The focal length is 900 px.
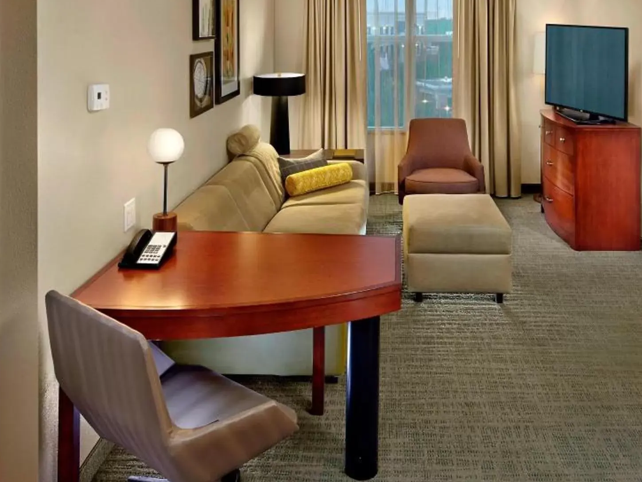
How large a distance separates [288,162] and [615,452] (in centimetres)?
429

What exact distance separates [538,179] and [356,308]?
6605mm

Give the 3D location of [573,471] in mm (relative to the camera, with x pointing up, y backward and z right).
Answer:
(-820, -3106, 896)

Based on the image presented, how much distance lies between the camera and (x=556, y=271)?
236 inches

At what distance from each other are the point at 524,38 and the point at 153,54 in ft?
18.2

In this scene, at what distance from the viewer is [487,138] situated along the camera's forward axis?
879 centimetres

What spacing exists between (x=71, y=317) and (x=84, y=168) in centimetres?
82

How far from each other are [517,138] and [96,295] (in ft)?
21.5

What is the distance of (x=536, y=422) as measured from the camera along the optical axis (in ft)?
11.7

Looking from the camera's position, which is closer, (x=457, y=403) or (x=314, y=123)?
(x=457, y=403)

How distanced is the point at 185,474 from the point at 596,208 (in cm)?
482

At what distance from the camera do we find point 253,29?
7.42 meters

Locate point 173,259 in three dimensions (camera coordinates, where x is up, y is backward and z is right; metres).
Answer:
(-0.07, -3.33, -0.52)

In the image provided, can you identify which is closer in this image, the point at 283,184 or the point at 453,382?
the point at 453,382

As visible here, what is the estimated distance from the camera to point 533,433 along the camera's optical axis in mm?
3453

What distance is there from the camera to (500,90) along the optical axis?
8690 millimetres

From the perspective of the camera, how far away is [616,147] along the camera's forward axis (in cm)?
636

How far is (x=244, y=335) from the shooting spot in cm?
277

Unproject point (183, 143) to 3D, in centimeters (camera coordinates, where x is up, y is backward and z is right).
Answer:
(43, -413, -60)

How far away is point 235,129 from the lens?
6.57 m

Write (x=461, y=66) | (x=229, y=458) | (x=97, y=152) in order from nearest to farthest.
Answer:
(x=229, y=458), (x=97, y=152), (x=461, y=66)

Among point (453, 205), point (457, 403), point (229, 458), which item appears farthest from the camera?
point (453, 205)
